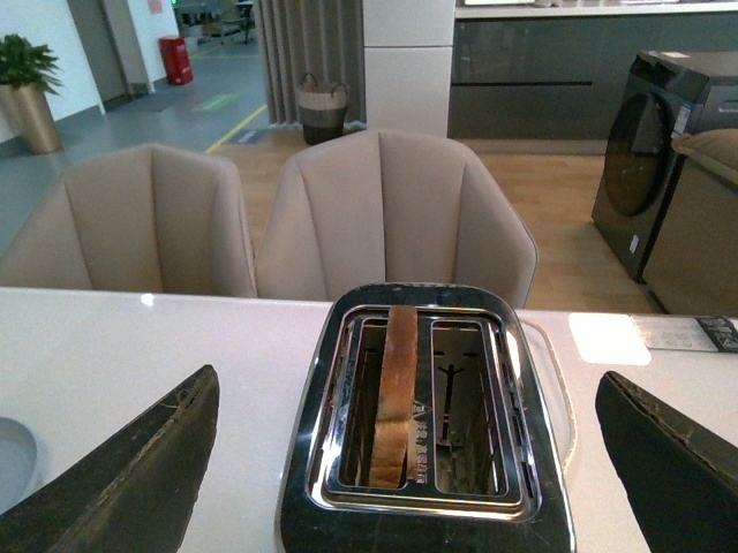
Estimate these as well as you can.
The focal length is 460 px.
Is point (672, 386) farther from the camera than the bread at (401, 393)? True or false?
True
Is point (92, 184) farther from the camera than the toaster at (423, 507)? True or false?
True
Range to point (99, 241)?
Approx. 84.4 centimeters
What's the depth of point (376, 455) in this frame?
Approx. 24.8 centimeters
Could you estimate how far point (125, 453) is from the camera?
Approx. 7.1 centimeters
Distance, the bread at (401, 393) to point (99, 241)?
Approx. 79.9 centimeters
